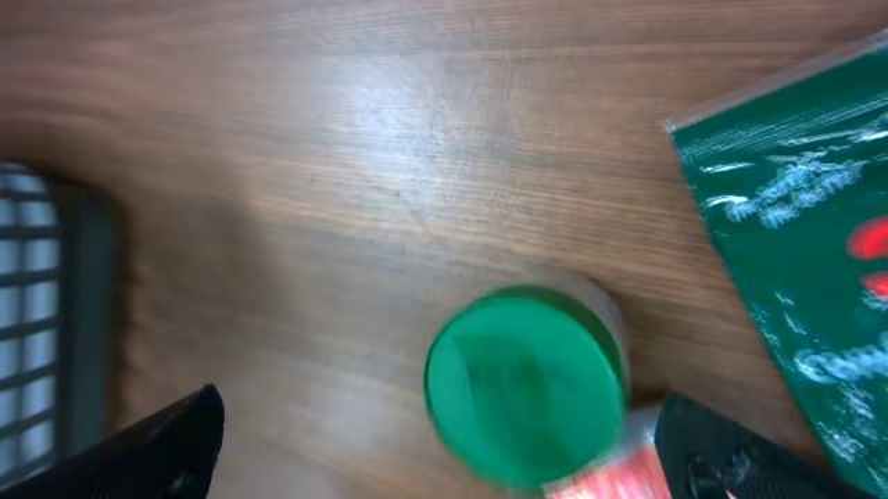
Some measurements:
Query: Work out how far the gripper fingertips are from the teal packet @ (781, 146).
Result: 17 cm
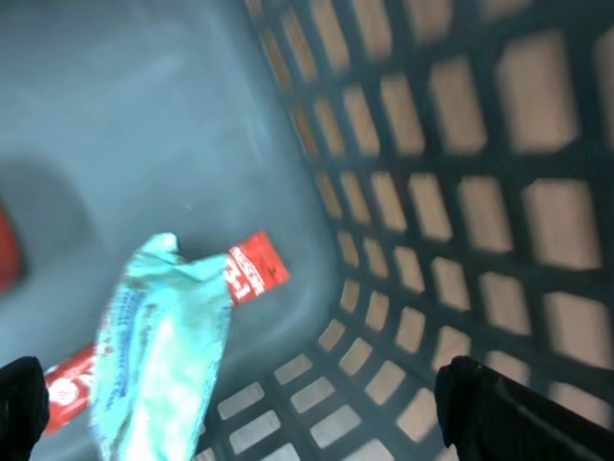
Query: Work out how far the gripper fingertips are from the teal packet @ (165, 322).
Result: 8 cm
